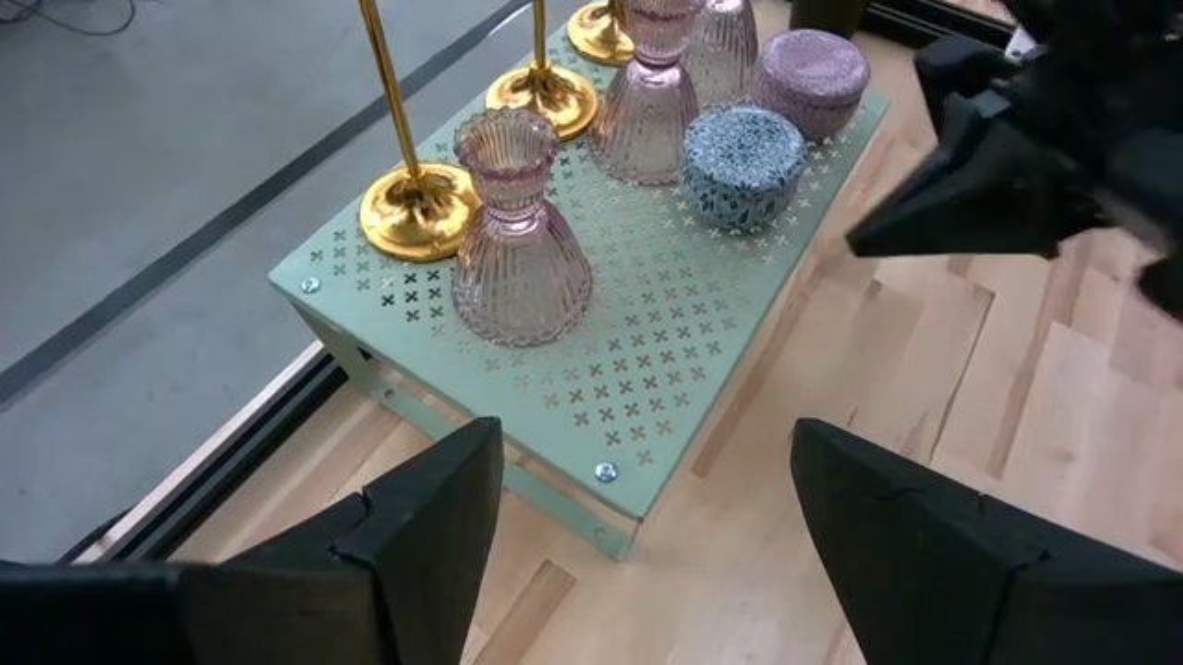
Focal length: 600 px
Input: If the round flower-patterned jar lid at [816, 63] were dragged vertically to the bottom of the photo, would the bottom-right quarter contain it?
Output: yes
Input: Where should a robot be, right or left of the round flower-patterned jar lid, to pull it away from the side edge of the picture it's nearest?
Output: left
